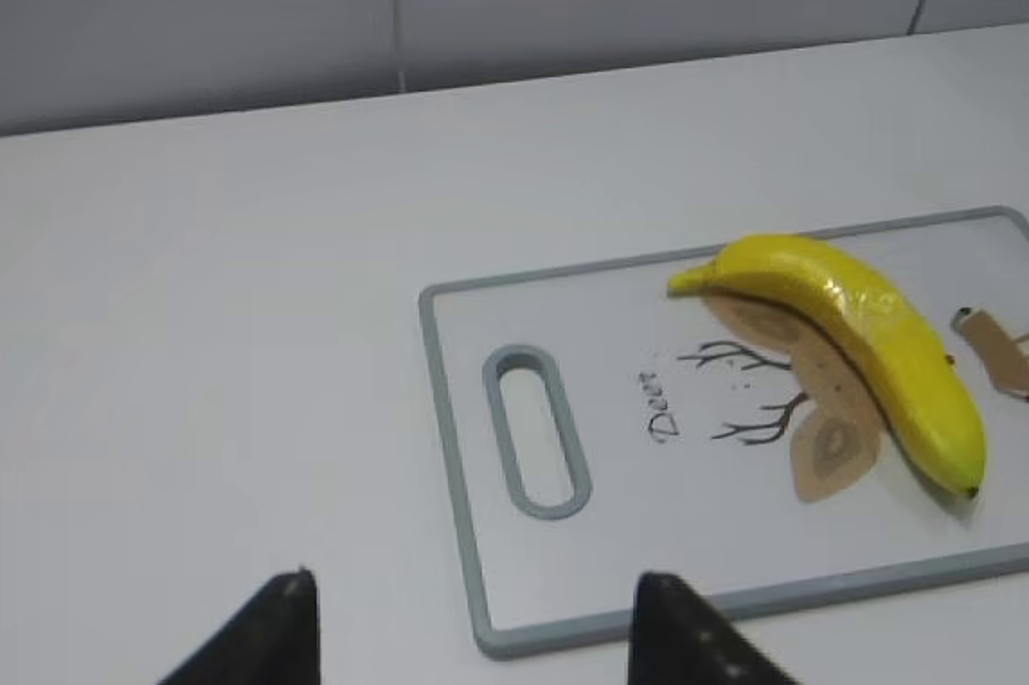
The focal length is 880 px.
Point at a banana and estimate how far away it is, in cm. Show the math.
Location: (803, 274)
Edge pixels: (726, 249), (982, 431)
Size in pixels = sqrt((982 - 726)**2 + (431 - 249)**2) = 314 px
Actual size ~ 15.8 cm
Depth = focal length * actual size / size in pixels = 880 * 15.8 / 314 = 44.3 cm
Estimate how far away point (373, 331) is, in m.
0.501
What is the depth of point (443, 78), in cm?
68.5
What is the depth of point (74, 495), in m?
0.443
